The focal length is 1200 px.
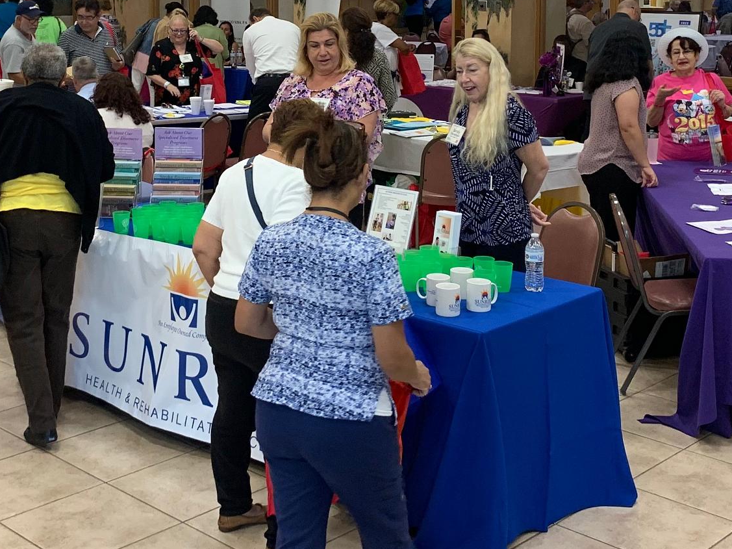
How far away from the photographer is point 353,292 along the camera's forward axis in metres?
2.55

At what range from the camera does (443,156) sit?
6430 millimetres

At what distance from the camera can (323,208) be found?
8.67 ft

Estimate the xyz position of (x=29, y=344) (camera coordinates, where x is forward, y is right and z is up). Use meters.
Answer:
(4.47, -1.27, -0.26)

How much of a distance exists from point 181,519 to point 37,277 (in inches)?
44.7

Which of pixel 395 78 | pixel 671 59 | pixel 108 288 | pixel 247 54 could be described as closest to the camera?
pixel 108 288

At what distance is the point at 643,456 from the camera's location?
448 cm

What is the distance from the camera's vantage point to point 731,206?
18.3 feet

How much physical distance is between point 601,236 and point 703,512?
3.81 feet

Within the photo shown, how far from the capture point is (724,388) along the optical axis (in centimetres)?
460

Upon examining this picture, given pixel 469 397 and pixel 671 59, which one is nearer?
pixel 469 397

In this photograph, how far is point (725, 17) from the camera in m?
11.1

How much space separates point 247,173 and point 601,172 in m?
2.97

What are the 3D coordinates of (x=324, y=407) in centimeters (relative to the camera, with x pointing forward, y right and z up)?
(257, -9, -29)

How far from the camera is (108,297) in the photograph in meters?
4.80

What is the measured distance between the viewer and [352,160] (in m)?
2.65

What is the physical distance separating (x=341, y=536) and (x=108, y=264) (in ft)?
5.29

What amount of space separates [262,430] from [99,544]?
1.32 meters

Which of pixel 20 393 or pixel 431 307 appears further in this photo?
pixel 20 393

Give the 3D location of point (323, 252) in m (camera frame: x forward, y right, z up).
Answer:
(2.56, -0.09, 0.05)

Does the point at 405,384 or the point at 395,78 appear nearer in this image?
the point at 405,384

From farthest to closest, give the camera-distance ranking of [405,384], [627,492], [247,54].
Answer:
[247,54] > [627,492] > [405,384]

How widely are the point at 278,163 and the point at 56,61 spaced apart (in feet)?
4.82
